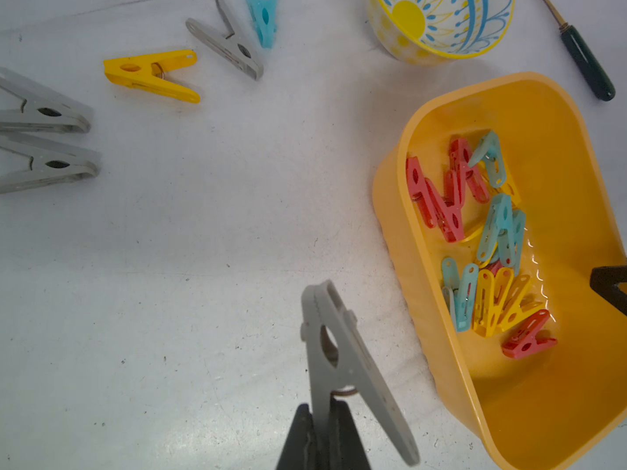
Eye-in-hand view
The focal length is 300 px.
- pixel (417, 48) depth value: 21 cm
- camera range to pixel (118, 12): 20 cm
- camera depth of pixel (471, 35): 24 cm
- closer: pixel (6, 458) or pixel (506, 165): Pixel (6, 458)
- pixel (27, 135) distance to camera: 18 cm
